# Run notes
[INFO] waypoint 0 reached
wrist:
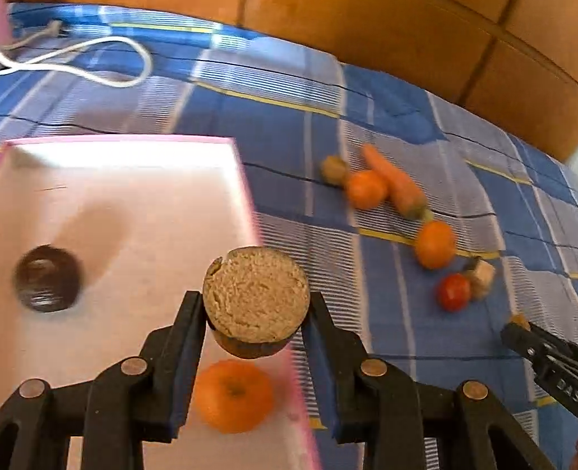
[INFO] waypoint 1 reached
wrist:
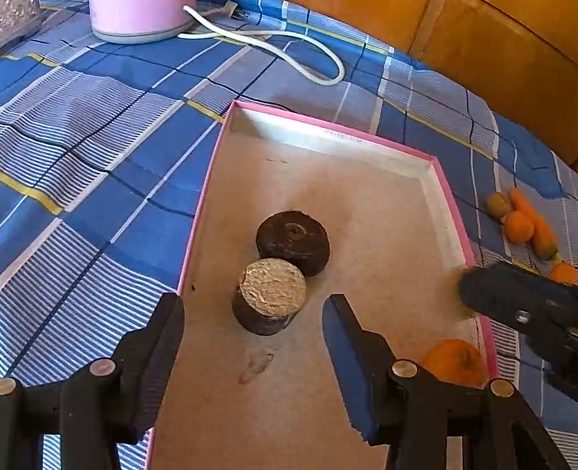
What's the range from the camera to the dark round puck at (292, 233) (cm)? ~19.8 cm
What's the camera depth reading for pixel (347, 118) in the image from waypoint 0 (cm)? ~37.4 cm
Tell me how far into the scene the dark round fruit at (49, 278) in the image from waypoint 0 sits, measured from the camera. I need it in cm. ~15.6 cm
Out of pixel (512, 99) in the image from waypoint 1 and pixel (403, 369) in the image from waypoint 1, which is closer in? pixel (403, 369) in the image from waypoint 1
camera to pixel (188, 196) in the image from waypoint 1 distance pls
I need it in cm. ~22.8 cm
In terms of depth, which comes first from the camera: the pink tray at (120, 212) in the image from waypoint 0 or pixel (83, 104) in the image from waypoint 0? the pink tray at (120, 212) in the image from waypoint 0
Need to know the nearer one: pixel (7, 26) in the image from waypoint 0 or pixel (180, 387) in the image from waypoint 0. pixel (180, 387) in the image from waypoint 0
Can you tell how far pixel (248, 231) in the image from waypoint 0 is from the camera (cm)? ~22.2 cm
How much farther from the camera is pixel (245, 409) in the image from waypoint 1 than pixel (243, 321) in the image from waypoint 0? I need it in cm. 5.1 cm
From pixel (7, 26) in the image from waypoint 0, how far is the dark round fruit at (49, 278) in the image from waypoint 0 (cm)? ~37.7 cm
